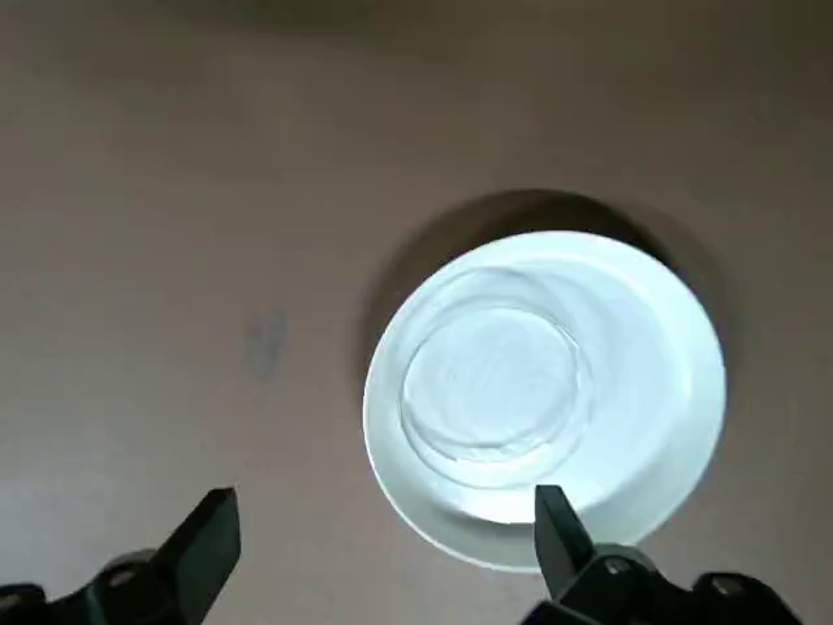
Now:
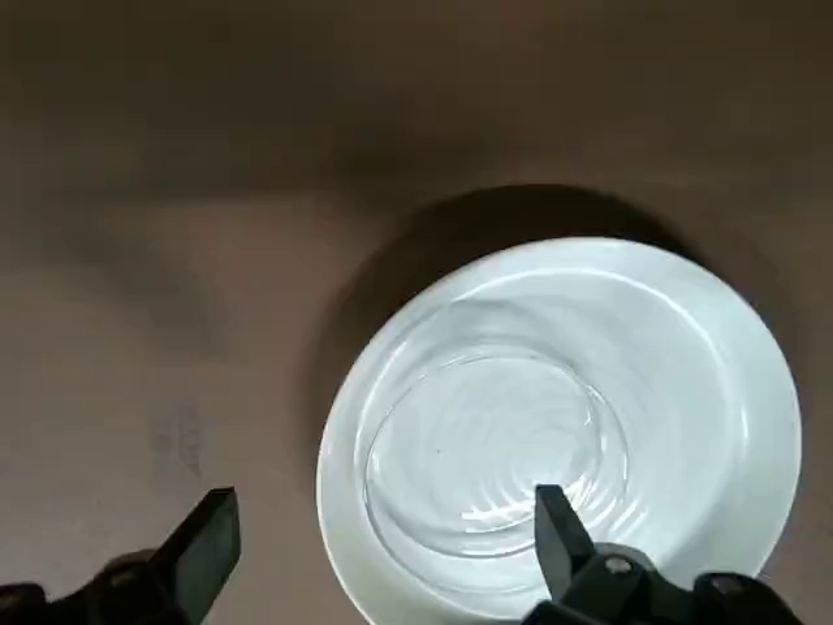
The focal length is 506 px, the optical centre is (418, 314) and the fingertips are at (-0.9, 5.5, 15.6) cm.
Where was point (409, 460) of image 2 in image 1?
[431, 381]
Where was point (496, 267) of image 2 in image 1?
[516, 245]
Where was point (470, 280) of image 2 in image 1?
[496, 253]
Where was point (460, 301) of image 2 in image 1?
[487, 267]
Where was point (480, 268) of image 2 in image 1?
[504, 245]
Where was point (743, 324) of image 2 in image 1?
[687, 310]
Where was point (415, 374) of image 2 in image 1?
[447, 316]
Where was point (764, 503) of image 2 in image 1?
[691, 451]
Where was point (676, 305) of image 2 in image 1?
[640, 290]
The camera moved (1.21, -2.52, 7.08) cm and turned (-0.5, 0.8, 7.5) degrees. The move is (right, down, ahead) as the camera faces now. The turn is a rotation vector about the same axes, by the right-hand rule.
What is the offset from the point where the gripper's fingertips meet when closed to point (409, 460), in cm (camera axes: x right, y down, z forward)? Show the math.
Same point in image 1: (431, 381)
Lens distortion: small
Without the rotation = (431, 381) rotated by (0.5, -0.8, -7.5) degrees = (432, 375)
Shift in y = 375 - 460 = -85 px
Pixels from centre = 375 - 314 = 61 px
Depth = (focal length * move down - pixels from centre * move ahead) / shift = (506 * (-2.52) - 61 * 7.08) / (-85) = (-1275.12 - 431.88) / (-85) = -1707 / (-85) = 20.1 cm
Right of the camera = (x - centre x) * depth / focal length = (409 - 418) * 20.1 / 506 = -0.4 cm
Down from the camera = (y - centre y) * depth / focal length = (460 - 314) * 20.1 / 506 = 5.8 cm
From the fingertips = (right, down, depth) - fingertips = (-0.4, 5.8, 20.1) - (-0.9, 5.5, 15.6) = (0.5, 0.3, 4.5) cm
Between the fingers? no
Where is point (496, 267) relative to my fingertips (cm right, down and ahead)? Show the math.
Same point in image 1: (516, 245)
Lens distortion: small
Without the rotation = (516, 245) rotated by (0.5, -0.8, -7.5) degrees = (499, 229)
Shift in y = 229 - 267 = -38 px
Pixels from centre = 229 - 314 = -85 px
Depth = (focal length * move down - pixels from centre * move ahead) / shift = (506 * (-2.52) - (-85) * 7.08) / (-38) = (-1275.12 - (-601.8)) / (-38) = -673.32 / (-38) = 17.7 cm
Right of the camera = (x - centre x) * depth / focal length = (496 - 418) * 17.7 / 506 = 2.7 cm
Down from the camera = (y - centre y) * depth / focal length = (267 - 314) * 17.7 / 506 = -1.6 cm
From the fingertips = (right, down, depth) - fingertips = (2.7, -1.6, 17.7) - (-0.9, 5.5, 15.6) = (3.6, -7.1, 2.1) cm
Between the fingers? no
